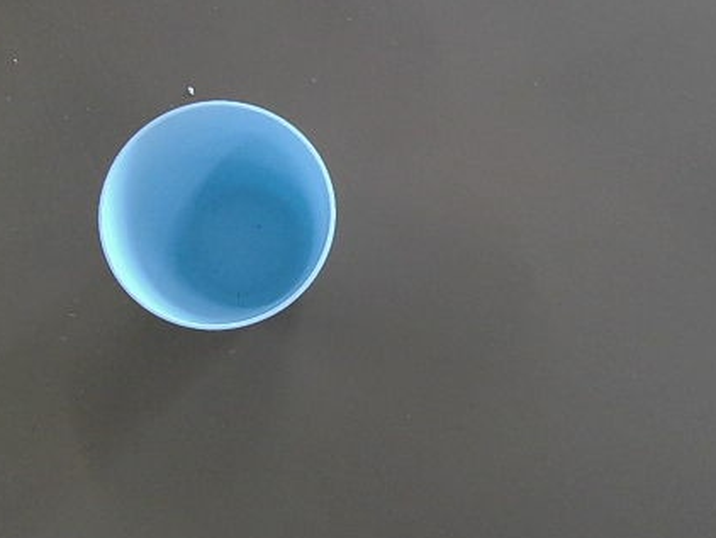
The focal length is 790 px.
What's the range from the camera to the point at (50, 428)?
about 33.1 cm
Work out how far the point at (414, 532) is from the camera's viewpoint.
about 33.1 cm
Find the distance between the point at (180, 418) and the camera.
about 33.2 cm
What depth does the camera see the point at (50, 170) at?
about 34.1 cm
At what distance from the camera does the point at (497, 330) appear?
about 33.9 cm
